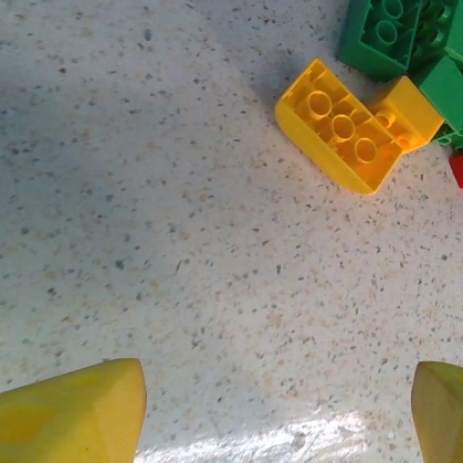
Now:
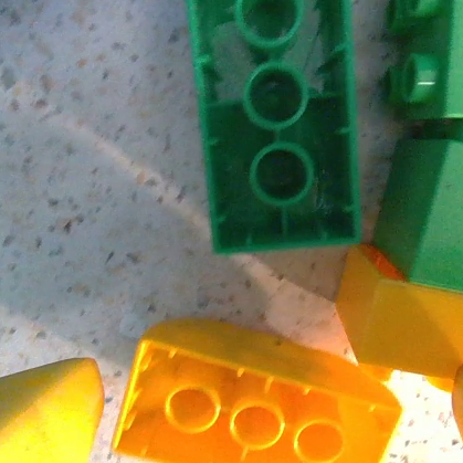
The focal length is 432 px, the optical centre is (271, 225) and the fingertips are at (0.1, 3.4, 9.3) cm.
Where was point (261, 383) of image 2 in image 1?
[349, 110]
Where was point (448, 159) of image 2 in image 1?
[440, 62]
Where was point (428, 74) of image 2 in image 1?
[441, 34]
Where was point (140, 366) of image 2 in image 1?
[309, 70]
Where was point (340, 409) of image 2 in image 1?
[377, 137]
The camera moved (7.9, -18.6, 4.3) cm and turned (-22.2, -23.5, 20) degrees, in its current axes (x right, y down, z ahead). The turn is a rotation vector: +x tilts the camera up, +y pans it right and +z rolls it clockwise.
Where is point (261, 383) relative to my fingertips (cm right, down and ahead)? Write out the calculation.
Match in image 1: (349, 110)
Lens distortion: small
Without the rotation = (349, 110) rotated by (22.2, 23.5, -20) degrees = (499, -217)
Shift in y = -217 - 383 = -600 px
Pixels from centre = -217 - 225 = -442 px
Depth = (focal length * move down - pixels from centre * move ahead) / shift = (432 * (-18.6) - (-442) * 4.3) / (-600) = (-8035.2 - (-1900.6)) / (-600) = -6134.6 / (-600) = 10.2 cm
Right of the camera = (x - centre x) * depth / focal length = (261 - 271) * 10.2 / 432 = -0.2 cm
Down from the camera = (y - centre y) * depth / focal length = (383 - 225) * 10.2 / 432 = 3.7 cm
Offset = (right, down, depth) - fingertips = (-0.2, 3.7, 10.2) - (0.1, 3.4, 9.3) = (-0.3, 0.3, 0.9) cm
If I closed now, would that point be between the fingertips? maybe
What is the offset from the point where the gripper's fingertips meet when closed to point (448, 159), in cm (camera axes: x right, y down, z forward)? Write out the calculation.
Match in image 1: (440, 62)
Lens distortion: small
Without the rotation = (440, 62) rotated by (22.2, 23.5, -20) degrees = (656, -430)
Shift in y = -430 - 159 = -589 px
Pixels from centre = -430 - 225 = -655 px
Depth = (focal length * move down - pixels from centre * move ahead) / shift = (432 * (-18.6) - (-655) * 4.3) / (-589) = (-8035.2 - (-2816.5)) / (-589) = -5218.7 / (-589) = 8.9 cm
Right of the camera = (x - centre x) * depth / focal length = (448 - 271) * 8.9 / 432 = 3.6 cm
Down from the camera = (y - centre y) * depth / focal length = (159 - 225) * 8.9 / 432 = -1.4 cm
Offset = (right, down, depth) - fingertips = (3.6, -1.4, 8.9) - (0.1, 3.4, 9.3) = (3.5, -4.8, -0.4) cm
If I closed now, would that point be between the fingertips? no
